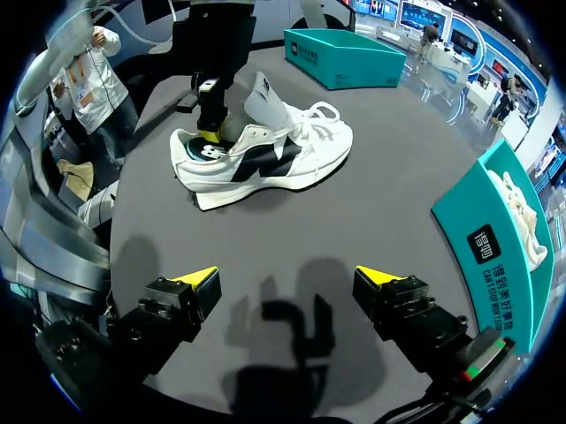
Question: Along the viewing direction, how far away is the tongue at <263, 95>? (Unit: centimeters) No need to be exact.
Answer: Around 19 cm.

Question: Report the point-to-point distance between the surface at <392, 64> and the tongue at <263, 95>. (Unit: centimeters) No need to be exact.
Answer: That's roughly 53 cm.

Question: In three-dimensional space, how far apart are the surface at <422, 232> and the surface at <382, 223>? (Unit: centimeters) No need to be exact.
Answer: Roughly 8 cm in a straight line.

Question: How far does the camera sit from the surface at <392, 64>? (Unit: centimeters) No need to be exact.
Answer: Estimated at 40 cm.

